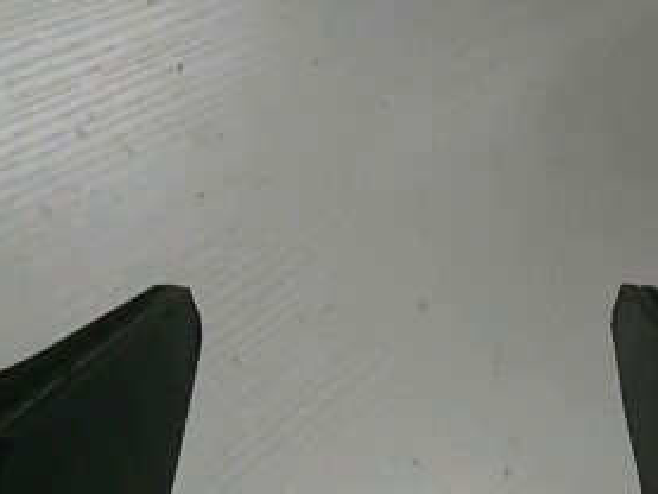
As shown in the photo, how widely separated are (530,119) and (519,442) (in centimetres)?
12.3

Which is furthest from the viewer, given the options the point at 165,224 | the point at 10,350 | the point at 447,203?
the point at 447,203

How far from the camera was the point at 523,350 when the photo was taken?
32.8 cm

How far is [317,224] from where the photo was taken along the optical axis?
0.998 feet

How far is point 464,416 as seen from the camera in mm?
313

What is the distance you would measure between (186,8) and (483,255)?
13.1cm

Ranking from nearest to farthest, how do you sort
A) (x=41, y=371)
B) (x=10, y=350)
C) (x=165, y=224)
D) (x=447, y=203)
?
(x=41, y=371), (x=10, y=350), (x=165, y=224), (x=447, y=203)

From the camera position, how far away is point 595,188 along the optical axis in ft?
1.181

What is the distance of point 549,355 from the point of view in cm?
33.3

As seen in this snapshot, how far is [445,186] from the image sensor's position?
329mm

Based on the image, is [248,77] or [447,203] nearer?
[248,77]

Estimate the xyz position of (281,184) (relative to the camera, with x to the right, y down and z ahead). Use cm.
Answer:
(-1.4, -2.0, 30.2)

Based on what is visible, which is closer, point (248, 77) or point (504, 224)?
point (248, 77)

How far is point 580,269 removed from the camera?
348 millimetres

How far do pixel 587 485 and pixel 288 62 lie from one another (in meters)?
0.182

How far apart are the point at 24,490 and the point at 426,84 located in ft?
0.864

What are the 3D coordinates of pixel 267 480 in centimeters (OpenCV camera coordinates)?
(-1.7, 6.8, 28.0)

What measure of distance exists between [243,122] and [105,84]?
4.3cm

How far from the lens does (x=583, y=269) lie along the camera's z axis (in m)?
0.348

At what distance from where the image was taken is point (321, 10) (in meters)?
0.322

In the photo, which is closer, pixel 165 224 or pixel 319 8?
pixel 165 224

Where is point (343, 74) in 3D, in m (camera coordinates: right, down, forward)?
(0.005, -0.060, 0.321)

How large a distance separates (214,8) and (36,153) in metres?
0.076
